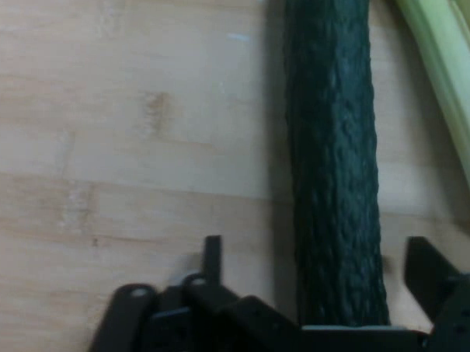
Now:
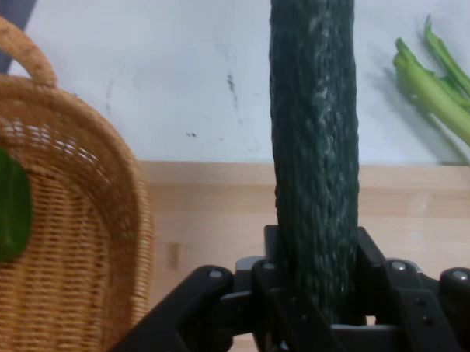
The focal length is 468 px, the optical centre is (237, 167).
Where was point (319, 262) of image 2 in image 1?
moved
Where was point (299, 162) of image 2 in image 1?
moved
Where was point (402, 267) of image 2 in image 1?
on the gripper
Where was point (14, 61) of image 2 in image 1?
out of view
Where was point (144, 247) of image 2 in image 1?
out of view
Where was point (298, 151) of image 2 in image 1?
moved
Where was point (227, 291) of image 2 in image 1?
on the gripper
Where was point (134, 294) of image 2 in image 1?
out of view
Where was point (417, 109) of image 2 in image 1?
out of view
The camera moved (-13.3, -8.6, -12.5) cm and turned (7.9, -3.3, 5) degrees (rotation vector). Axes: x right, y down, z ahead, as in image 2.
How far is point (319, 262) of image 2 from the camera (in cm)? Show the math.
Same point in image 1: it moved, so can't triangulate
Depth ~ 14.7 cm
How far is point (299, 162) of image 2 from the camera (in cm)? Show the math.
Same point in image 1: it moved, so can't triangulate
Depth ~ 14.7 cm
